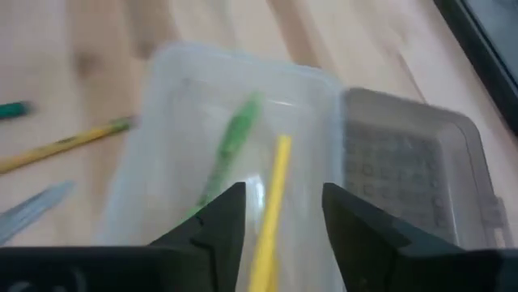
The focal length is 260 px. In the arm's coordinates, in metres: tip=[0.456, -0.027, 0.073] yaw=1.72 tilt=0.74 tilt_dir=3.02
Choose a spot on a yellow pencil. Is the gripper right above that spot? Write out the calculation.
Yellow pencil: at (270, 202)
Going straight down, the gripper lands at: (246, 213)
Gap right in the picture ≈ 0.015 m
Gap up in the picture ≈ 0.008 m
Picture right, in the arm's axes = (cos(yaw), sin(yaw)) = (cos(1.72), sin(1.72)) = (-0.149, 0.989)
Picture up, in the arm's axes = (-sin(yaw), cos(yaw)) = (-0.989, -0.149)
Move = gap right * picture right + gap up * picture up = 0.015 * (-0.149, 0.989) + 0.008 * (-0.989, -0.149) = (-0.010, 0.014) m
Goal = tip + move = (0.456, -0.027) + (-0.010, 0.014) = (0.446, -0.013) m
Distance to move = sqrt((-0.010)^2 + 0.014^2) = 0.017 m
Lined up (within 0.02 m)? 0.017 < 0.02, so yes
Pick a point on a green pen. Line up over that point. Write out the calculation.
Green pen: at (231, 133)
Going straight down, the gripper lands at: (246, 213)
Gap right in the picture ≈ -0.015 m
Gap up in the picture ≈ 0.057 m
Picture right, in the arm's axes = (cos(yaw), sin(yaw)) = (cos(1.72), sin(1.72)) = (-0.149, 0.989)
Picture up, in the arm's axes = (-sin(yaw), cos(yaw)) = (-0.989, -0.149)
Move = gap right * picture right + gap up * picture up = -0.015 * (-0.149, 0.989) + 0.057 * (-0.989, -0.149) = (-0.054, -0.023) m
Goal = tip + move = (0.456, -0.027) + (-0.054, -0.023) = (0.402, -0.050) m
Distance to move = sqrt((-0.054)^2 + (-0.023)^2) = 0.059 m
Already lined up (within 0.02 m)? 0.059 >= 0.02, so no
